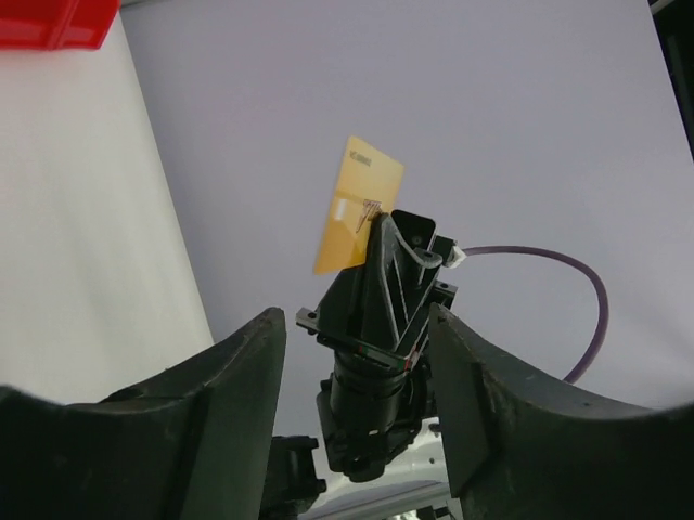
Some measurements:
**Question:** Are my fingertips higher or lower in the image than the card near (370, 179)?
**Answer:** lower

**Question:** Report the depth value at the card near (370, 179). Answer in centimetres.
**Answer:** 19.5 cm

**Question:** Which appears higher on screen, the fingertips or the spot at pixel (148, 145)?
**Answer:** the spot at pixel (148, 145)

